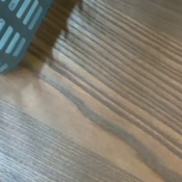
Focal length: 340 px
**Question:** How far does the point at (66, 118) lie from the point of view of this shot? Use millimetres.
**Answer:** 383

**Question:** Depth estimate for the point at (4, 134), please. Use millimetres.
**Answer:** 392

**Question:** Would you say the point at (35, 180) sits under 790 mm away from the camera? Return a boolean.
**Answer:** true

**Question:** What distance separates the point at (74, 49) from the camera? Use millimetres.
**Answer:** 390

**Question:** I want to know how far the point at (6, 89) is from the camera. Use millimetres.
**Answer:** 397

